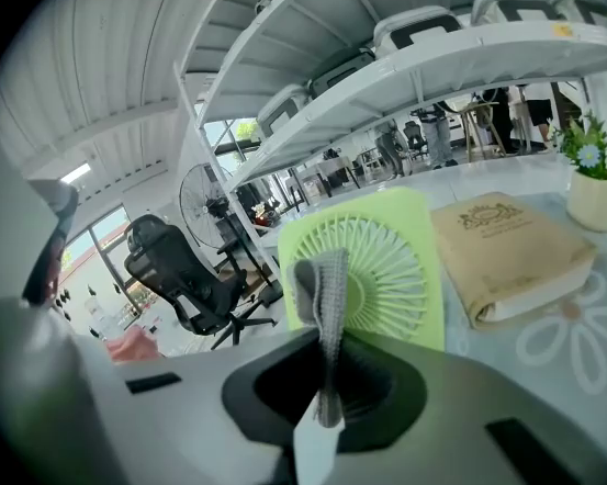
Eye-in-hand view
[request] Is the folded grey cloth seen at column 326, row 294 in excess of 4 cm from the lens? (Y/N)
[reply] Y
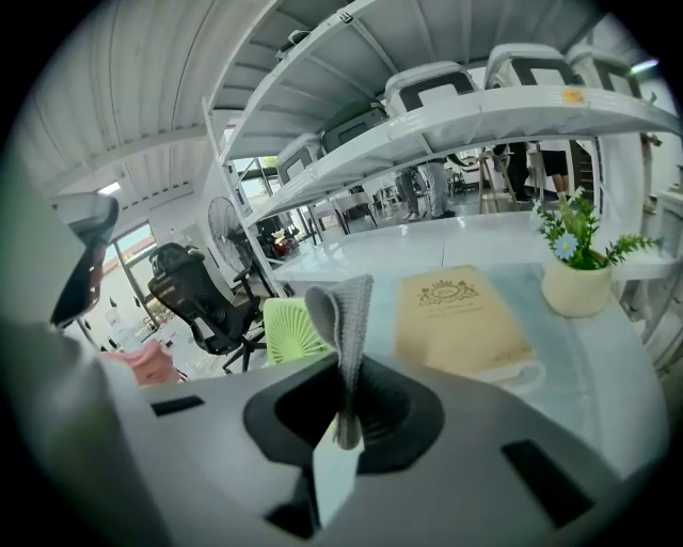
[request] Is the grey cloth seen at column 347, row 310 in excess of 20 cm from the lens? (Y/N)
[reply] N
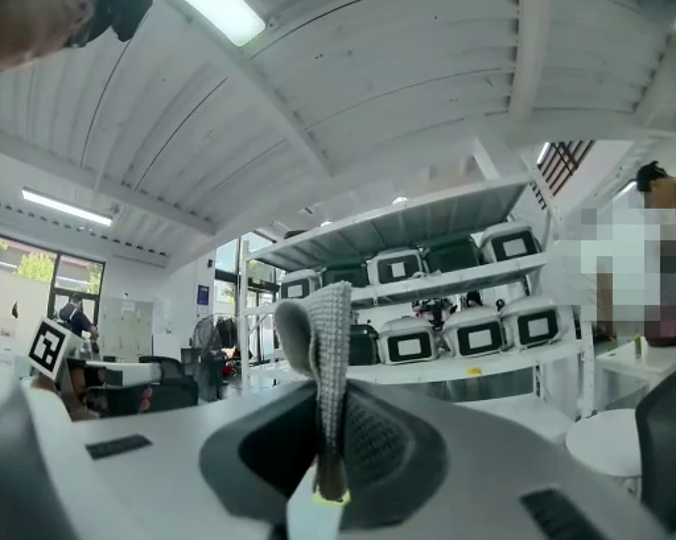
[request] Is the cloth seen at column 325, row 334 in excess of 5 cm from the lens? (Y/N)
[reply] Y
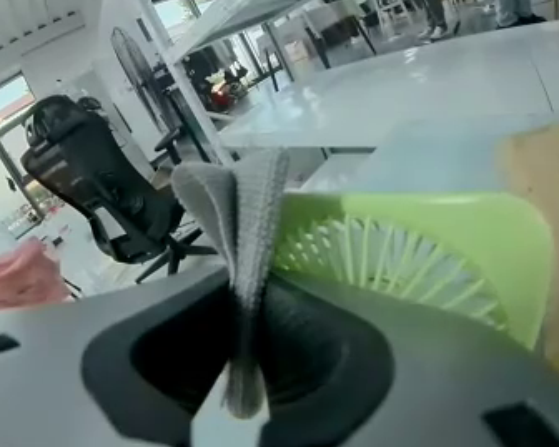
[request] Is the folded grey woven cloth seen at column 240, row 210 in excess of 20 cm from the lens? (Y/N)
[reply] N
